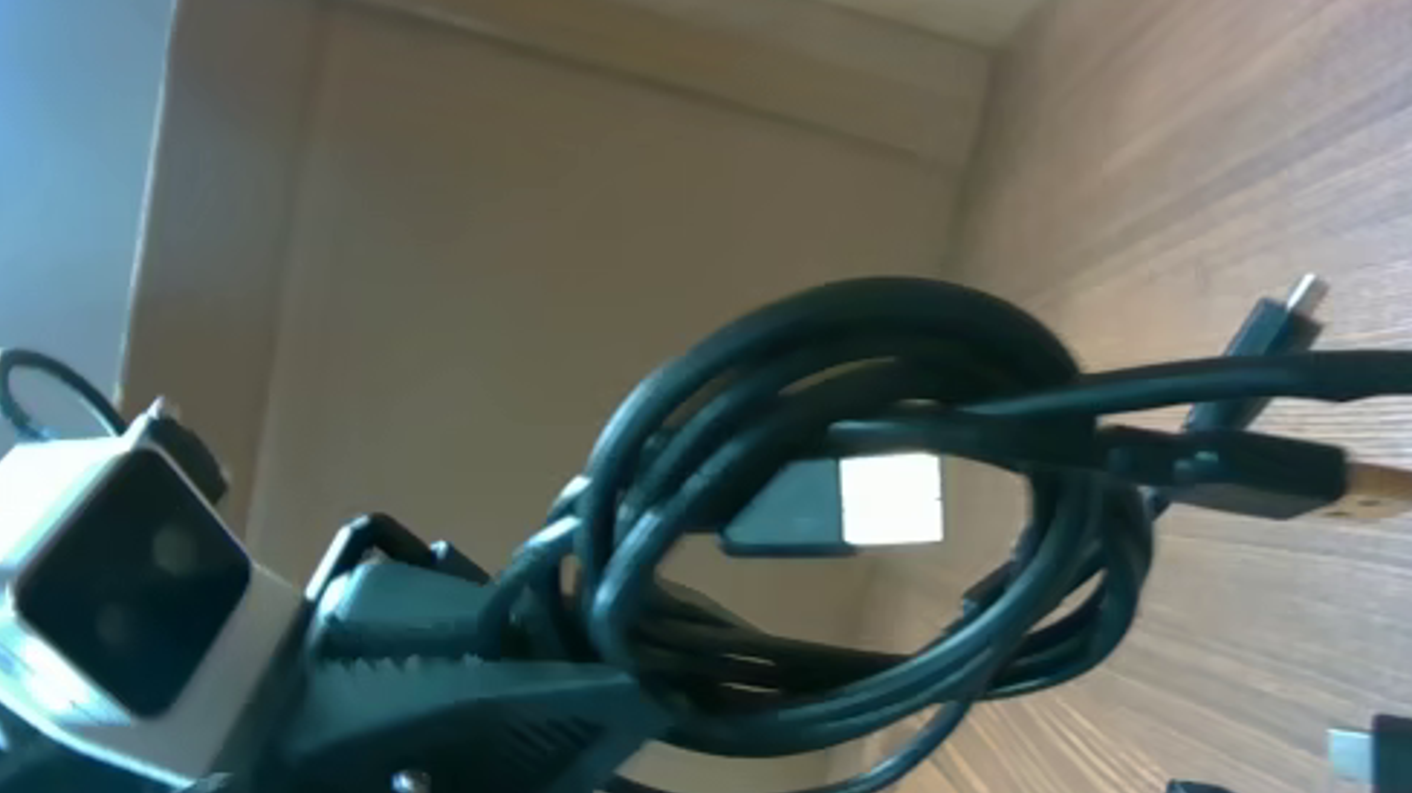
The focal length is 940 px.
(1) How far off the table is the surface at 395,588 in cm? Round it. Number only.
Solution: 28
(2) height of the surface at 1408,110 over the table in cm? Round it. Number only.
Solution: 0
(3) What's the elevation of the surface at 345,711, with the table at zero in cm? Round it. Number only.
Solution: 28
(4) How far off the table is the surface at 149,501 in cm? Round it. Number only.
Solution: 33
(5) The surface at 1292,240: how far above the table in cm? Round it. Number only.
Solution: 0
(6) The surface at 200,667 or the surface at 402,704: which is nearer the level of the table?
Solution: surface at 402,704
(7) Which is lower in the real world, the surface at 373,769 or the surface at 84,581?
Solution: surface at 373,769
